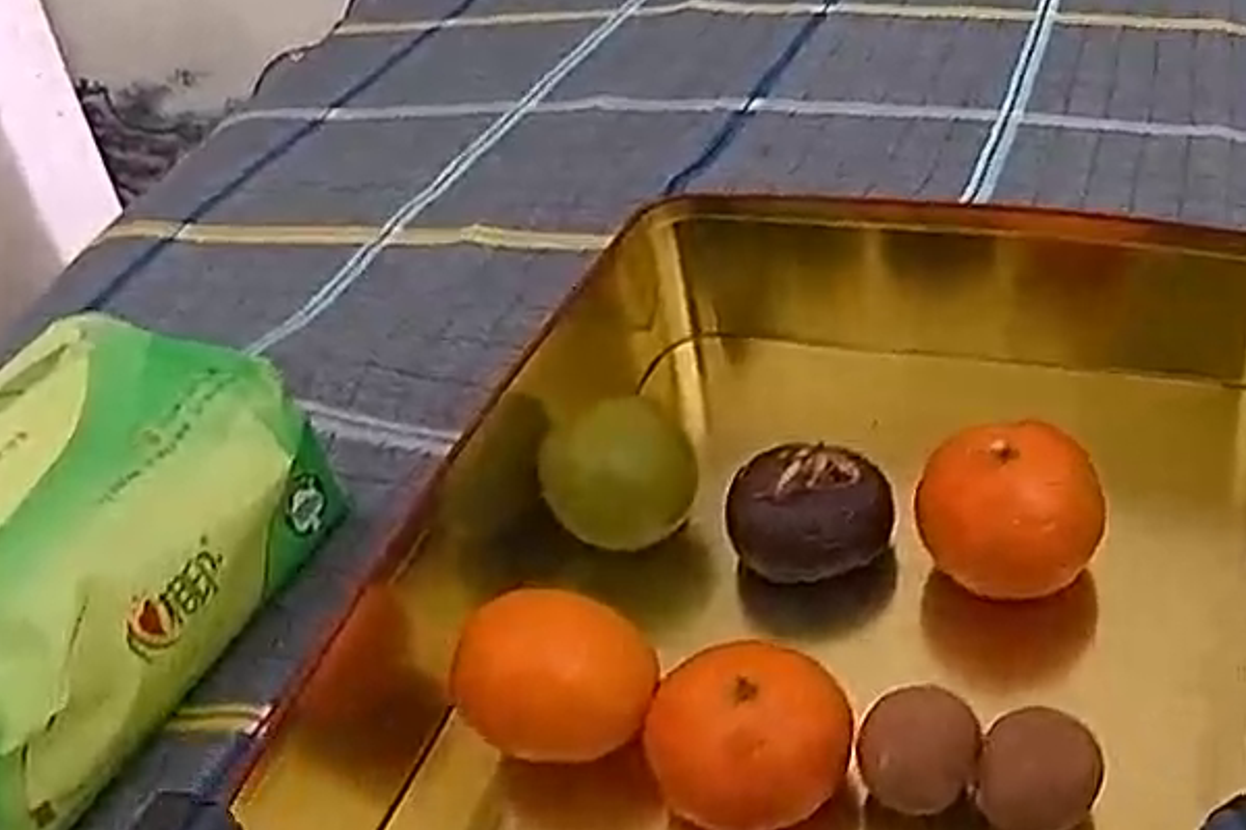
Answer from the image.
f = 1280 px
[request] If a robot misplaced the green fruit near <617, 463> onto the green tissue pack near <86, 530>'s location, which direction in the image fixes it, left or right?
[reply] Right
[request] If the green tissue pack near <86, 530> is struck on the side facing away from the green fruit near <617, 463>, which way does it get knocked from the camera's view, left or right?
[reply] Right
